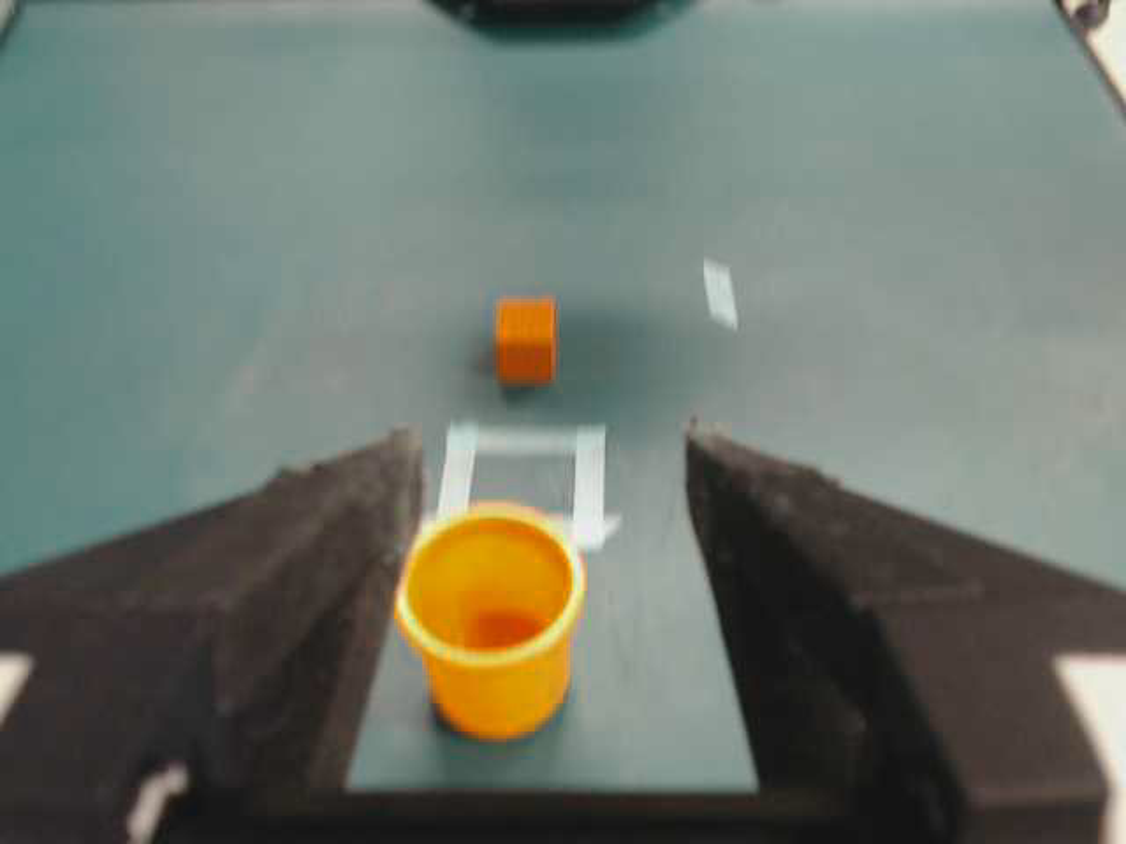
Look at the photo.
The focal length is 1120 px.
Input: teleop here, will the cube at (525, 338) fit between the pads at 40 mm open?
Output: yes
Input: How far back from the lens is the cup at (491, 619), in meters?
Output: approx. 0.386 m
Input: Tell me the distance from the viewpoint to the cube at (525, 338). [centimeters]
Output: approx. 48.6 cm
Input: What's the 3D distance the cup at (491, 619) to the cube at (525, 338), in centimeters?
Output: approx. 14.5 cm
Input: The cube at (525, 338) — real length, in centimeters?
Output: approx. 4.1 cm
